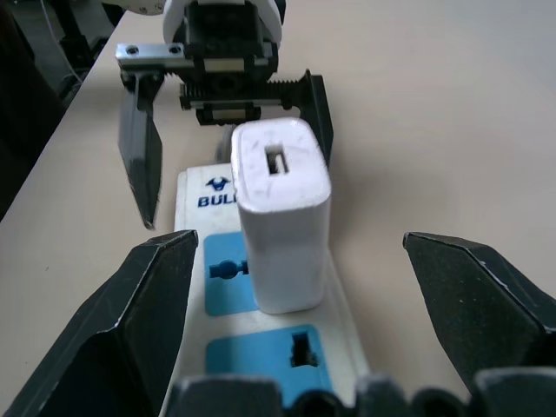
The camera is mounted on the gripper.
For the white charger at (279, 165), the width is 2 cm.
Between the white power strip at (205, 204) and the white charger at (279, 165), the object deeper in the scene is the white power strip.
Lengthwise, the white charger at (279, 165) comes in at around 6 cm.
